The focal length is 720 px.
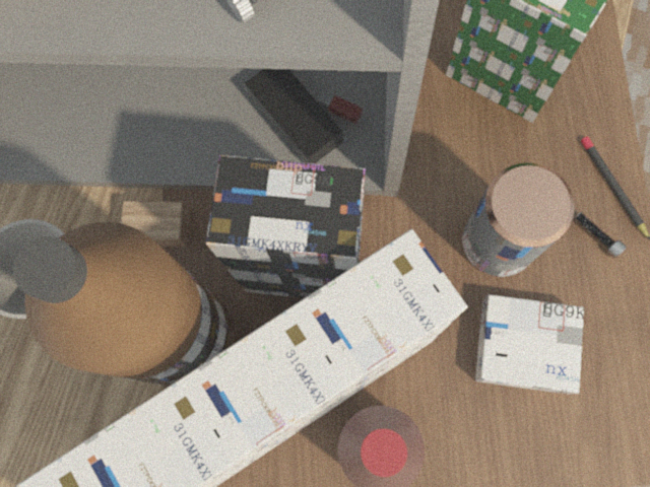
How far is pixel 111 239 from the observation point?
1.308ft

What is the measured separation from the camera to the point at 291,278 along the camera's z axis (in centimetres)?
56.3

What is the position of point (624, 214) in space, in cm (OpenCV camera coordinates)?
(27.3, -2.6, 65.9)

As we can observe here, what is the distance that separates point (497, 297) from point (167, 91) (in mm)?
361

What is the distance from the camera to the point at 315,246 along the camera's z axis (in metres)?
0.471

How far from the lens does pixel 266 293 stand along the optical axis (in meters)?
0.650

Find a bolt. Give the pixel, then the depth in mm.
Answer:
(602,236), 643 mm

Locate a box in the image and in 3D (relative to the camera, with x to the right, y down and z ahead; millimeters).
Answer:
(285, 223), at (-26, -13, 476)

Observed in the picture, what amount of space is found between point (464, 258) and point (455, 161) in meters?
0.093

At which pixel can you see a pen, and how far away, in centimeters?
(614, 186), 65.8 centimeters

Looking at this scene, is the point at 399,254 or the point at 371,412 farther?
the point at 371,412

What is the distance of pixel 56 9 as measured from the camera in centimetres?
43.6

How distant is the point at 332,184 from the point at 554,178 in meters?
0.178

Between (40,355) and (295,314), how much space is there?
322 millimetres

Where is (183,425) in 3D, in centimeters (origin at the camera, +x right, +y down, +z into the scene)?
(-8.3, 10.7, 42.3)

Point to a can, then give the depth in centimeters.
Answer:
(517, 218), 53.6 centimeters

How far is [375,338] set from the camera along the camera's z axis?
0.431 m

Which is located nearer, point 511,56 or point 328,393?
point 328,393

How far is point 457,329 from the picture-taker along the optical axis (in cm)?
63.9

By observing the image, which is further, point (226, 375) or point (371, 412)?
point (371, 412)

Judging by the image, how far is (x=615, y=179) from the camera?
0.667m
